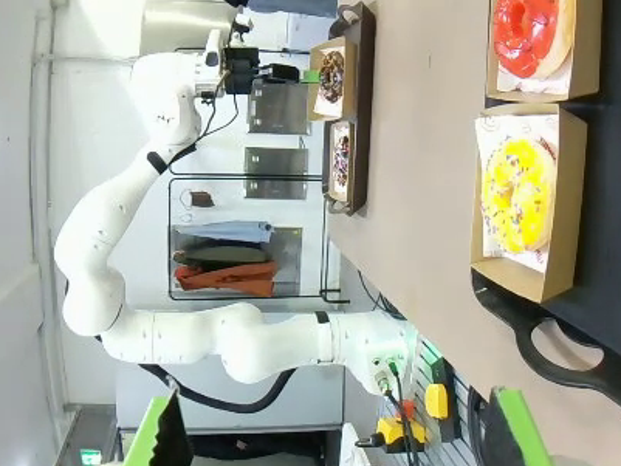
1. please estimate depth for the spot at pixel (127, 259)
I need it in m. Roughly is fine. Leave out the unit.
4.32
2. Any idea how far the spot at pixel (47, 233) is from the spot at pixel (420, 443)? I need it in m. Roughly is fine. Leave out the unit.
3.73
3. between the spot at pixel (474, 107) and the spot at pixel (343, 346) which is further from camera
spot at pixel (343, 346)
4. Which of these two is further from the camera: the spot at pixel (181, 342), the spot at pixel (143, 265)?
spot at pixel (143, 265)
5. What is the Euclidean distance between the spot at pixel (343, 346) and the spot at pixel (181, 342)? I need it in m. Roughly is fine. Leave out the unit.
0.33
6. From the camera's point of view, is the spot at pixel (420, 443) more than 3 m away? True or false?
False
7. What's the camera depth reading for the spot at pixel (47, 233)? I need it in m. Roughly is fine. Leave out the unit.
4.01
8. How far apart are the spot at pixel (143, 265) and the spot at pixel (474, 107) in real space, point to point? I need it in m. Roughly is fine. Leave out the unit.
4.09
